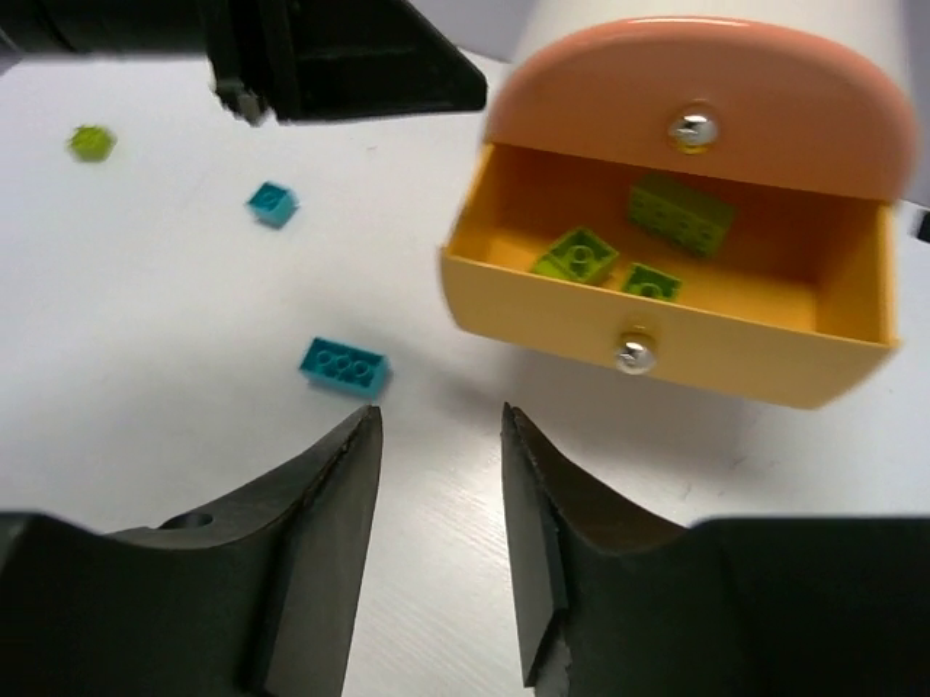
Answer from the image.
[request] To touch the round knob seen at (637, 359) and then the cyan lego seen at (337, 366), should the gripper travel to the right or left?
[reply] left
[request] With the gripper at the image centre, which of its sides is more likely to bump the shiny metal knob seen at (692, 131), left or right?
[reply] right
[request] To slide the cyan lego seen at (337, 366) away from the shiny metal knob seen at (692, 131), which way should I push it, left or right, from the camera's view?
[reply] left
[request] In a nearest-first ordering of the round knob seen at (637, 359) and the cyan lego seen at (337, 366) by distance from the camera, would placing the cyan lego seen at (337, 366) first be correct or wrong?
[reply] wrong
[request] Which half of the frame is the better place to drop a tool that must not touch the round knob seen at (637, 359), right or left?
[reply] left
[request] Sweeping upward from the bottom border of the picture, would the shiny metal knob seen at (692, 131) be reached after the round knob seen at (637, 359)?
[reply] yes
